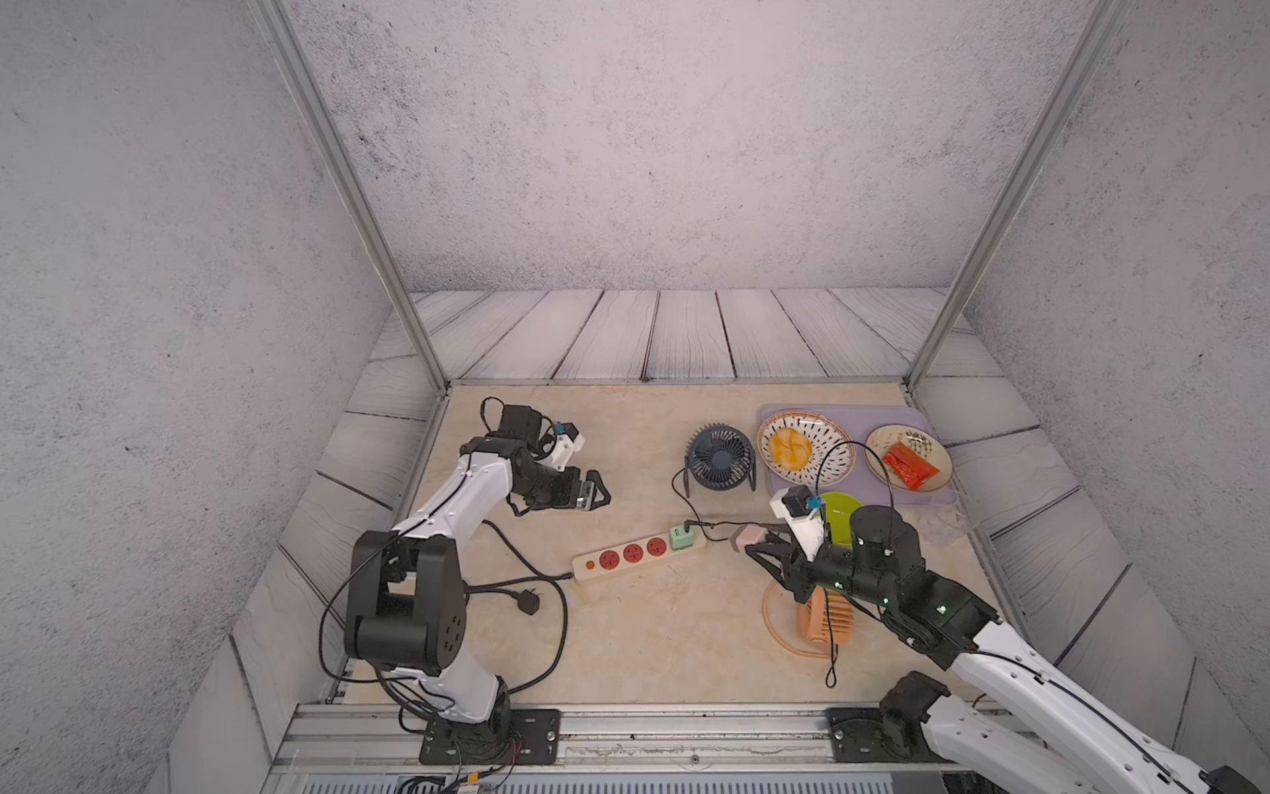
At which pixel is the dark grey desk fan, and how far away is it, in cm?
(725, 443), 97.0 cm
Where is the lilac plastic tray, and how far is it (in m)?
(862, 421), 1.120 m
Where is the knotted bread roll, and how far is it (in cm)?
(790, 449), 104.9 cm
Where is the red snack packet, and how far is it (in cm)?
(900, 460), 104.5 cm
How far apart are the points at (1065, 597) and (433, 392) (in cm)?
135.7
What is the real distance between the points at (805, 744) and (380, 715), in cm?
65.7
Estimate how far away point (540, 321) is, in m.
1.141
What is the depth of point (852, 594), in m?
0.617
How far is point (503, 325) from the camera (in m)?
1.150
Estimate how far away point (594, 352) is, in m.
1.209
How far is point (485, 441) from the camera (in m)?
0.677
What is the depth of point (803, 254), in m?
1.013
